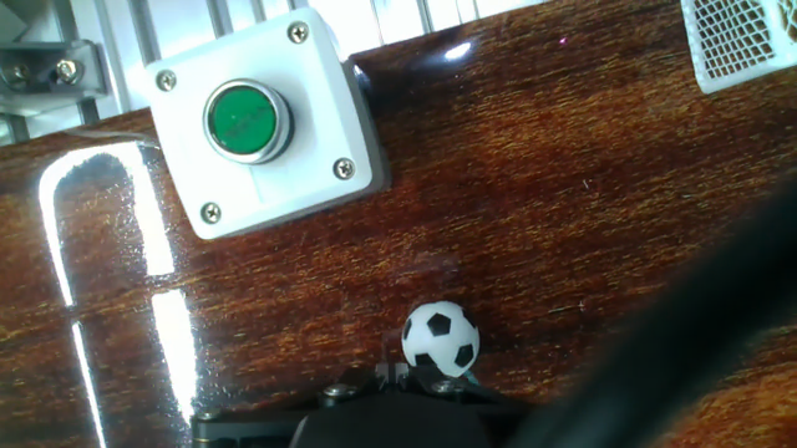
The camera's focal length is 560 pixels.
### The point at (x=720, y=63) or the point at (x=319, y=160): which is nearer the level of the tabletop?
The point at (x=720, y=63)

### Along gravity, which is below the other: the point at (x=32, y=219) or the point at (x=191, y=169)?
The point at (x=32, y=219)

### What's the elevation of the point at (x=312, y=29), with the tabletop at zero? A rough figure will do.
About 7 cm

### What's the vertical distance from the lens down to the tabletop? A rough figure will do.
About 28 cm

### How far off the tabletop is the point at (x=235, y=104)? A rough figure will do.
About 9 cm

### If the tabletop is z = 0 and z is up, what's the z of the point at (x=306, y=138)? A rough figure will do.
About 7 cm

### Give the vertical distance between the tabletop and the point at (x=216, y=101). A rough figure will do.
About 9 cm

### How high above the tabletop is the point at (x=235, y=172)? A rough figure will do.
About 8 cm

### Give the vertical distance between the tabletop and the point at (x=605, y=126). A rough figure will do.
About 0 cm

